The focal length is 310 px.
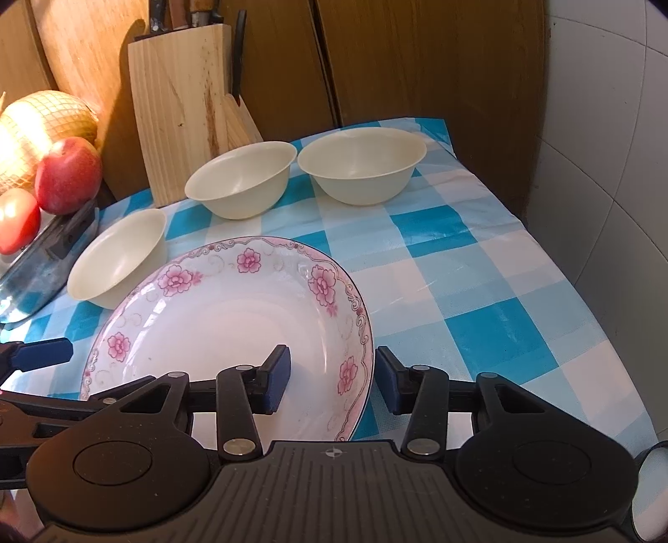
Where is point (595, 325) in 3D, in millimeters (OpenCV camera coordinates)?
(171, 28, 149)

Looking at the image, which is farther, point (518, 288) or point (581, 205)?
point (581, 205)

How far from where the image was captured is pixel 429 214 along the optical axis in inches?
9.77

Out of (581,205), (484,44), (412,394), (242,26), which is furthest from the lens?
(581,205)

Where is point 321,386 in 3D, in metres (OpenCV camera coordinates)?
(-0.005, 0.047, 0.137)

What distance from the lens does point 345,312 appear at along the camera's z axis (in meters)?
0.144

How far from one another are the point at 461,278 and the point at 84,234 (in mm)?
388

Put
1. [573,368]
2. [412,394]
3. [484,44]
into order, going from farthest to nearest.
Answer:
1. [484,44]
2. [573,368]
3. [412,394]

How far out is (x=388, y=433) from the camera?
13.7 centimetres

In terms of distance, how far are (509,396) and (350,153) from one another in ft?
0.908

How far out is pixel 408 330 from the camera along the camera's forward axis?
0.177 metres

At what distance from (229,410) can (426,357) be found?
0.121 meters

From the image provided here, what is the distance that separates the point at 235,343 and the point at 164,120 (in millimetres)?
274

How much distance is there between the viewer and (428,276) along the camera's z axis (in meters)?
0.202

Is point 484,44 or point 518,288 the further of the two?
point 484,44

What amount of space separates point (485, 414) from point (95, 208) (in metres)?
0.373

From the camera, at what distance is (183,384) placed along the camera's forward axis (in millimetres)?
81

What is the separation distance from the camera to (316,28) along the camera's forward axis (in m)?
0.293

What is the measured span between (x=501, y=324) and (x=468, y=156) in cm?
38.7

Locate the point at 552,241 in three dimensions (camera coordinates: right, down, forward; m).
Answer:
(0.429, -0.081, 0.496)

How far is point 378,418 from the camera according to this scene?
0.140m

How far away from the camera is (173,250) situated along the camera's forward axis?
276mm
